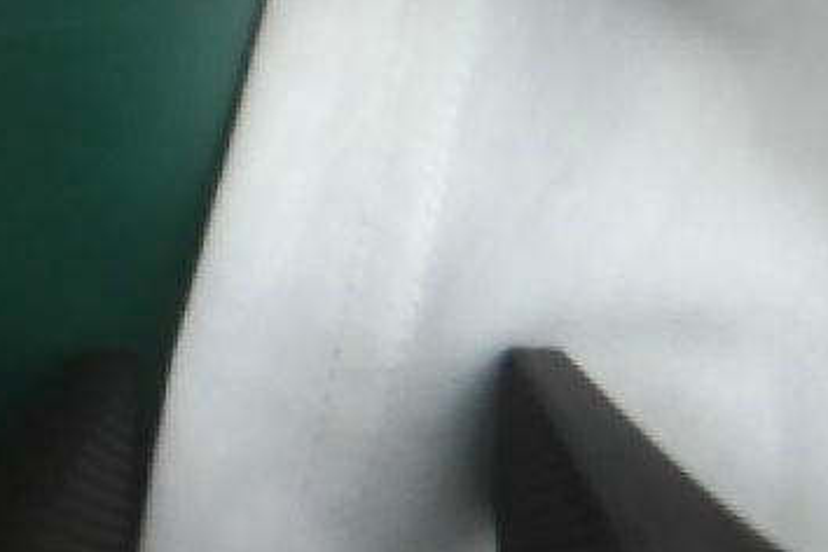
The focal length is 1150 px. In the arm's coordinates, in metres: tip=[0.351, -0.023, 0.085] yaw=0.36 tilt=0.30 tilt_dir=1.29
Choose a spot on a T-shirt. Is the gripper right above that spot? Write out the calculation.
T-shirt: pixel (349, 328)
Going straight down, the gripper lands at: (330, 430)
Offset right in the picture: about 0.002 m
Offset up in the picture: about 0.011 m
Picture right, in the arm's axes = (cos(yaw), sin(yaw)) = (cos(0.36), sin(0.36)) = (0.936, 0.352)
Picture up, in the arm's axes = (-sin(yaw), cos(yaw)) = (-0.352, 0.936)
Move = offset right * picture right + offset up * picture up = 0.002 * (0.936, 0.352) + 0.011 * (-0.352, 0.936) = (-0.002, 0.011) m
Target = tip + move = (0.351, -0.023) + (-0.002, 0.011) = (0.349, -0.012) m
Distance to move = sqrt((-0.002)^2 + 0.011^2) = 0.011 m
Lined up (within 0.02 m)? 0.011 < 0.02, so yes
